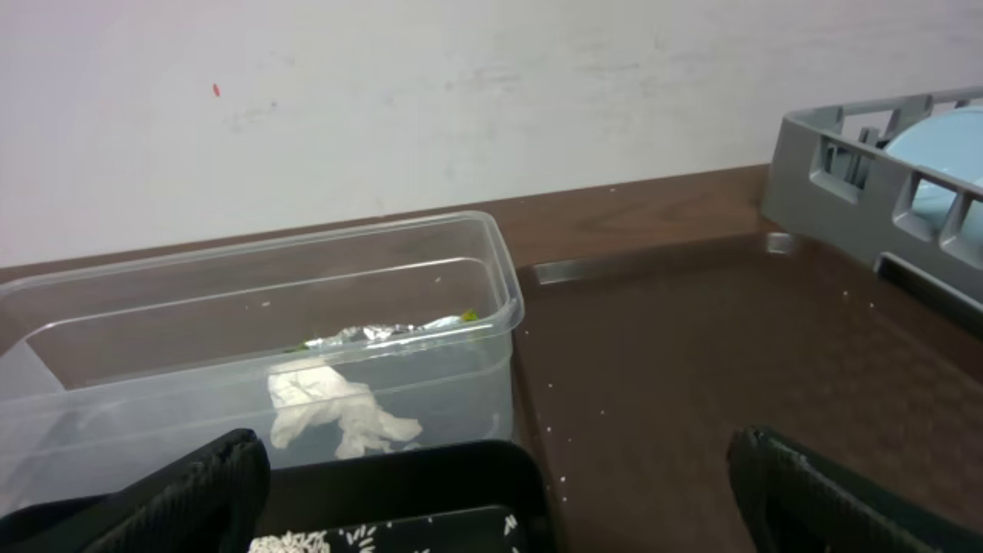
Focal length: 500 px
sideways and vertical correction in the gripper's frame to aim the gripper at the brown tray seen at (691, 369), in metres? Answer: 0.134 m to the right, 0.133 m down
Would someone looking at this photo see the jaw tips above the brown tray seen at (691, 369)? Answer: no
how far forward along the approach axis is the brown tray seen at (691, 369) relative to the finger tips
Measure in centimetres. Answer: 20.8 cm
